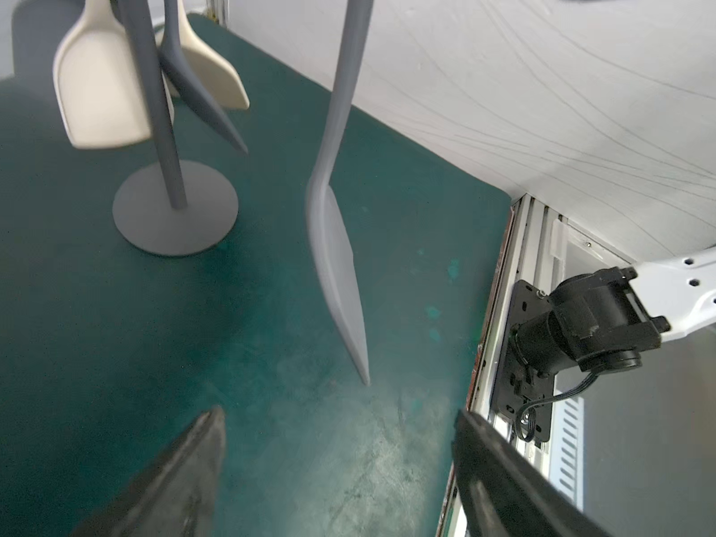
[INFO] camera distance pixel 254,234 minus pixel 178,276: 5.4 cm
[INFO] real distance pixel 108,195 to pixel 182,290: 15.0 cm
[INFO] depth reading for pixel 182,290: 31.4 cm
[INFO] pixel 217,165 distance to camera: 40.5 cm
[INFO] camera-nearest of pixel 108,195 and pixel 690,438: Pixel 108,195
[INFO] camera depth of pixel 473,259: 46.9 cm
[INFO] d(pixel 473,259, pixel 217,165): 39.4 cm
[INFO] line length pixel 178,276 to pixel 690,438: 67.8 cm
